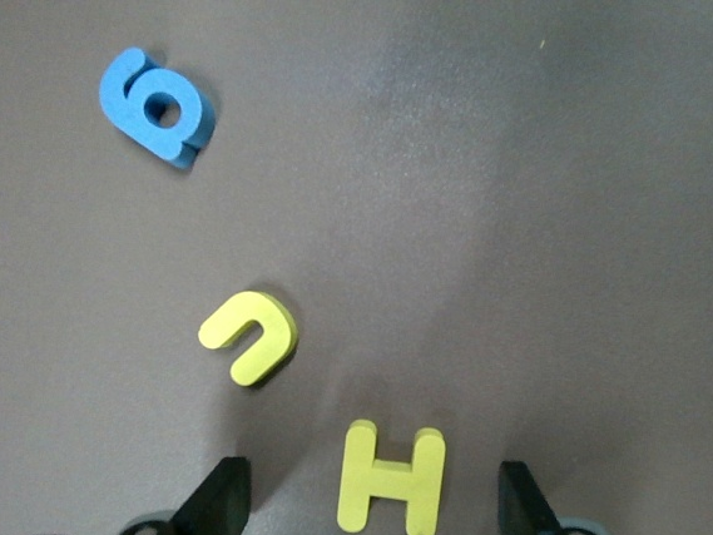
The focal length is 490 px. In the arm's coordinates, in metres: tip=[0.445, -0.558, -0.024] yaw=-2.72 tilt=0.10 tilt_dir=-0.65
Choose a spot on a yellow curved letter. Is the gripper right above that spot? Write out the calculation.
Yellow curved letter: pixel (276, 328)
Where the gripper would land: (373, 489)
Error right in the image ≈ -0.024 m
Error up in the image ≈ 0.056 m
Image right, in the arm's axes = (cos(yaw), sin(yaw)) = (cos(-2.72), sin(-2.72)) = (-0.912, -0.409)
Image up, in the arm's axes = (-sin(yaw), cos(yaw)) = (0.409, -0.912)
Move = error right × image right + error up × image up = -0.024 × (-0.912, -0.409) + 0.056 × (0.409, -0.912) = (0.045, -0.041) m
Target = tip + move = (0.445, -0.558) + (0.045, -0.041) = (0.490, -0.599) m
Length of the move = √(0.045² + (-0.041)²) = 0.061 m
Lined up (within 0.02 m)? 0.061 ≥ 0.02, so no
